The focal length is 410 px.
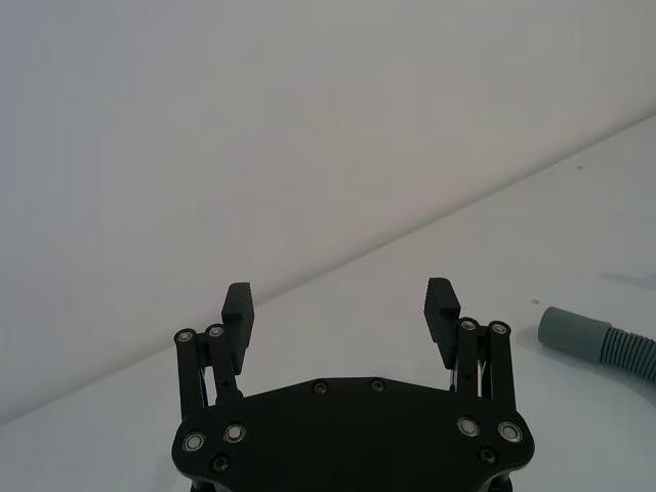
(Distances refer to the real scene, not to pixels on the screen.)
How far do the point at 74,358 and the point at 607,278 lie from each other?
18.95 inches

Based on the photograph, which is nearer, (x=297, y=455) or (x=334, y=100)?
(x=297, y=455)

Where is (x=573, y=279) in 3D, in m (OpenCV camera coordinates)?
(0.221, 0.028, 0.358)

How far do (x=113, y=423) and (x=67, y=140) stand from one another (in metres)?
0.227

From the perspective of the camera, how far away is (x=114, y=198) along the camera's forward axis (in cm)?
31.6

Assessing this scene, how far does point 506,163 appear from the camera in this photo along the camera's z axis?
538 millimetres

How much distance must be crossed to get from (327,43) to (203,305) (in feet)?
0.884

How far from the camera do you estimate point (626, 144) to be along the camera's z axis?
1.854 ft

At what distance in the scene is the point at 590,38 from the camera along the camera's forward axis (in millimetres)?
507

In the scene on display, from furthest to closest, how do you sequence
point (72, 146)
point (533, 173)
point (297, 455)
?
1. point (533, 173)
2. point (72, 146)
3. point (297, 455)

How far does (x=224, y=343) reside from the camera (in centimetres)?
14.1

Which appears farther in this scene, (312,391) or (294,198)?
(294,198)

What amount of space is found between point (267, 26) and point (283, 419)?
30.9 cm

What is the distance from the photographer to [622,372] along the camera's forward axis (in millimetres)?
268

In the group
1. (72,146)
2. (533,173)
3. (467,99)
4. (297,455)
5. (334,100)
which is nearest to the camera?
(297,455)

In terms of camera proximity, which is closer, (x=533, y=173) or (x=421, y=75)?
(x=421, y=75)

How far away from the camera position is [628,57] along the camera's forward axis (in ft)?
1.853

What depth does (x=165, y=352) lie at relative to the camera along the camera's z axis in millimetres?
399

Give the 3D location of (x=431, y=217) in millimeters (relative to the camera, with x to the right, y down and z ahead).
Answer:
(131, -37, 508)

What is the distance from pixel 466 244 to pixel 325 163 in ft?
0.588

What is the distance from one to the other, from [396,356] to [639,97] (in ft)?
1.992

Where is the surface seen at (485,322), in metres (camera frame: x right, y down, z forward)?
(0.133, 0.063, 0.338)

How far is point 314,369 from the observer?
0.337 metres
